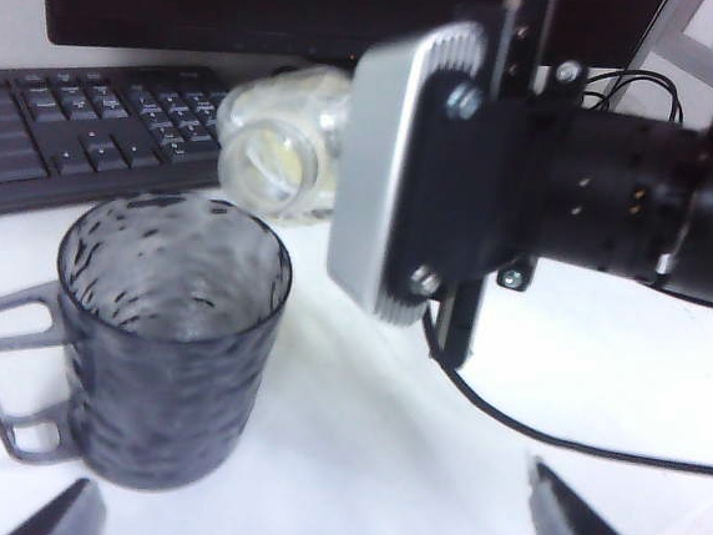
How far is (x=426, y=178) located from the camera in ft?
0.470

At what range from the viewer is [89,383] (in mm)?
188

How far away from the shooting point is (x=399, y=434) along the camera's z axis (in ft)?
0.921

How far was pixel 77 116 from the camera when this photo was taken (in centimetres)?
35.9

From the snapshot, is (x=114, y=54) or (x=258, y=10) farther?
(x=114, y=54)

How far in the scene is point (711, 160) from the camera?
0.542 ft

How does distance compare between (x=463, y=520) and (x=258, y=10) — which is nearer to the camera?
(x=463, y=520)

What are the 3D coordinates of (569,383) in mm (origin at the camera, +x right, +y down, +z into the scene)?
(129, 70, 342)

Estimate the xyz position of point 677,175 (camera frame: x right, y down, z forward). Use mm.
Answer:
(97, -28, 170)

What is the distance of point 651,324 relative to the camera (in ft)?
1.359

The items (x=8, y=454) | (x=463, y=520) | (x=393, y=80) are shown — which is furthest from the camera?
(x=463, y=520)

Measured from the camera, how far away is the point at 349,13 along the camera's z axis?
1.271 ft

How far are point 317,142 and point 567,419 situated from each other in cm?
23.0

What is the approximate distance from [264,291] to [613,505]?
8.47 inches

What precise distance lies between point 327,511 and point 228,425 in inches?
2.54

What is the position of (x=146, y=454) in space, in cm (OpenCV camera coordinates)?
(-7.7, 6.9, 21.2)

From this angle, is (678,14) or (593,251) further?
(678,14)

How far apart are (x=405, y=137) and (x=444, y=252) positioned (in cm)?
3.4

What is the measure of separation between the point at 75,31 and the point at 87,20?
0.010 m

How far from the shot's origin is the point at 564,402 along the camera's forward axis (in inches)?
12.99

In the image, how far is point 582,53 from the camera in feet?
1.775

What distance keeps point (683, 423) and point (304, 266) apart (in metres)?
0.252

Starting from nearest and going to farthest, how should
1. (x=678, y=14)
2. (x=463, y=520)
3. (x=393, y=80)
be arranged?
(x=393, y=80)
(x=463, y=520)
(x=678, y=14)
